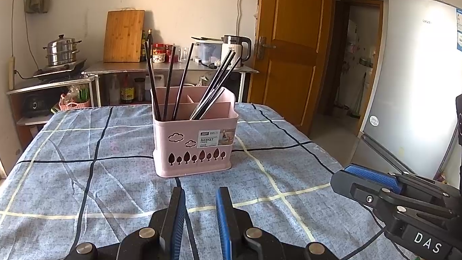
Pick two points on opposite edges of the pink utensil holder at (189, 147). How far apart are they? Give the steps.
Real size: about 17.2 cm
Opposite edges: (195, 173), (196, 86)
Size in the image = sqrt((196 - 195)^2 + (173 - 86)^2) = 87 px
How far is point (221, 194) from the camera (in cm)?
11.2
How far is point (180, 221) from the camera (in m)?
0.097
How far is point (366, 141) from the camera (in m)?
0.819
